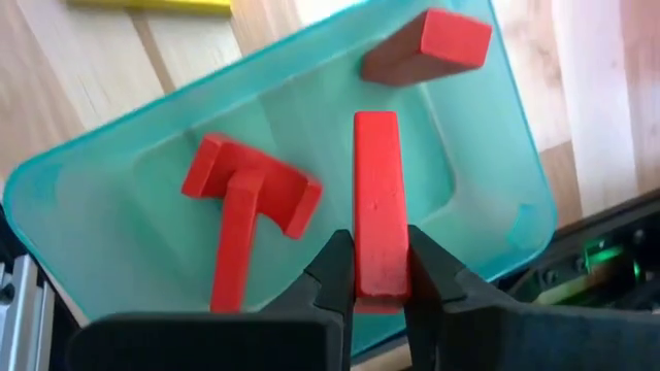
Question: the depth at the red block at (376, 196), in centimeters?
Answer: 9.7 cm

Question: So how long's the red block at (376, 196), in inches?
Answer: 2.5 in

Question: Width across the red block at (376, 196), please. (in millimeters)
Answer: 15 mm

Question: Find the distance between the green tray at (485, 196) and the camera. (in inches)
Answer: 7.4 in

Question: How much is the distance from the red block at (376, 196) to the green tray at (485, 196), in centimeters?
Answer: 11.7 cm

